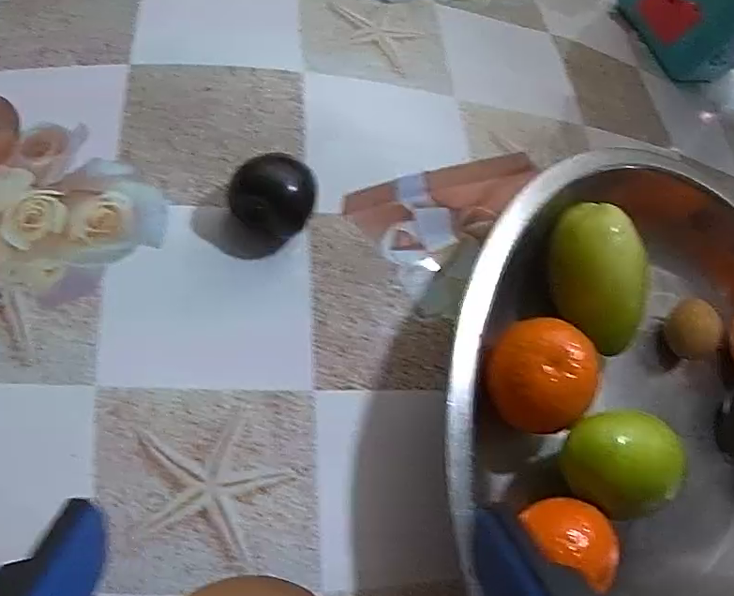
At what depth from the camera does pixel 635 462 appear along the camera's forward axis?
15.9cm

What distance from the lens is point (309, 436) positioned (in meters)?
0.171

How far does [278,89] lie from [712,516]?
25.4 centimetres

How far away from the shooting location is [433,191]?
0.701 feet

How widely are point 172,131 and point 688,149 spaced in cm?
26.8

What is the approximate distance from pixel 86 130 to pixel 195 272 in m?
0.070

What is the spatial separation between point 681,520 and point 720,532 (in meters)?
0.029

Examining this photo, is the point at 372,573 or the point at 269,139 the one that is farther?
the point at 269,139

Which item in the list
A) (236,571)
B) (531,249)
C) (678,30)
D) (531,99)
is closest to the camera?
(236,571)

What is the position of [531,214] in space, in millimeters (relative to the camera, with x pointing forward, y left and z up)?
(183, -54, 28)

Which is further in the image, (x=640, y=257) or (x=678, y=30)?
(x=678, y=30)

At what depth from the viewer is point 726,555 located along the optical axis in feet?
0.669

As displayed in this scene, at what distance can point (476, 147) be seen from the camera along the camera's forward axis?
0.750 feet

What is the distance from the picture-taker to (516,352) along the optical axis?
0.174 metres

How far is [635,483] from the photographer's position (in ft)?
0.523

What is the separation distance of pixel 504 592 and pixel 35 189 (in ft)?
0.602

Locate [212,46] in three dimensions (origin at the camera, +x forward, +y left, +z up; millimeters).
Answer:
(208, 58, 102)

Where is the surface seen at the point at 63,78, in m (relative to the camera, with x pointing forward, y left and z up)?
(0.187, 0.112, 0.087)

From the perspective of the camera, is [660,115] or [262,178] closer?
[262,178]

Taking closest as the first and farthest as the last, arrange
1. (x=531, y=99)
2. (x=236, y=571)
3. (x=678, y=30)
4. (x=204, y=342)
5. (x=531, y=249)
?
(x=236, y=571) → (x=204, y=342) → (x=531, y=249) → (x=531, y=99) → (x=678, y=30)

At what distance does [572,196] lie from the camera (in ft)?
0.654

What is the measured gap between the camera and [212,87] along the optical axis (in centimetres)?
20.2

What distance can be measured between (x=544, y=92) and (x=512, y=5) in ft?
0.210
